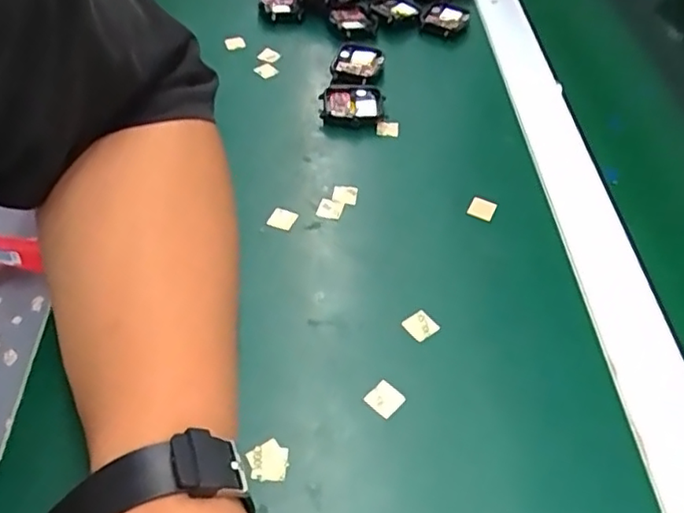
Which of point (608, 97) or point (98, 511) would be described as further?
point (608, 97)

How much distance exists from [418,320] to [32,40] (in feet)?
0.74

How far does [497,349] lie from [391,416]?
7.0 cm

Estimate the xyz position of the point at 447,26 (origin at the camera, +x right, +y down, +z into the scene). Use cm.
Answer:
(9.3, -20.2, 53.9)

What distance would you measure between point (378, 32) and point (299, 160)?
176 mm

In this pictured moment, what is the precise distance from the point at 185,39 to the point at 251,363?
0.582 feet

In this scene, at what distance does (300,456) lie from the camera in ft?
0.94

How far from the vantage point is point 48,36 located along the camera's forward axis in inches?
9.56

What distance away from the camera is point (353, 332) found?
0.33m

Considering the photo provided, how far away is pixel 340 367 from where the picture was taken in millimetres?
318

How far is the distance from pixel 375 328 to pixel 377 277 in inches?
1.54

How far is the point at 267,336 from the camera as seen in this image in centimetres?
32.5

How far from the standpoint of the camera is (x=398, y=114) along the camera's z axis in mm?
453

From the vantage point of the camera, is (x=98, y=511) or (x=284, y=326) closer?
(x=98, y=511)

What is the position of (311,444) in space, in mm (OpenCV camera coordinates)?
(-15, 89, 290)

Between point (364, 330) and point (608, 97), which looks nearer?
point (364, 330)

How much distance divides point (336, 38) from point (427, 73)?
0.09 m

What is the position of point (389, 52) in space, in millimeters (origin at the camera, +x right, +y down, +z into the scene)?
(39, -168, 506)

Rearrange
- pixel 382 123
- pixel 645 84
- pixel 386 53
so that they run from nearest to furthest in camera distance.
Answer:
pixel 382 123
pixel 386 53
pixel 645 84

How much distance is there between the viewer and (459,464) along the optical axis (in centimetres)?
29.0

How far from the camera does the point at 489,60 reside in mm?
520

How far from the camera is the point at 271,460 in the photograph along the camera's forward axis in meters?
0.28

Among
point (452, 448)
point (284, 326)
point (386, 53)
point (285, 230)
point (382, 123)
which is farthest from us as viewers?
point (386, 53)
